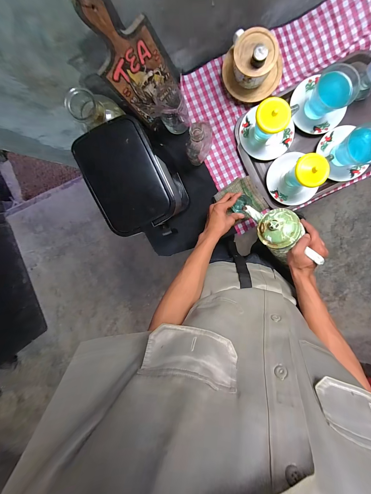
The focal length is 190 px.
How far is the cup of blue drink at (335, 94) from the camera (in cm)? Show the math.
Edges: (349, 65), (314, 120)
Real size ≈ 16.5 cm
Size in the image = √((349 - 314)² + (120 - 65)²) = 65 px
Depth = focal length × real size / size in the image = 190 × 16.5 / 65 = 48.2 cm
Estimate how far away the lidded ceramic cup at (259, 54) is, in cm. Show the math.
Edges: (257, 26), (257, 87)
Real size ≈ 14.4 cm
Size in the image = 87 - 26 = 61 px
Depth = focal length × real size / size in the image = 190 × 14.4 / 61 = 44.9 cm
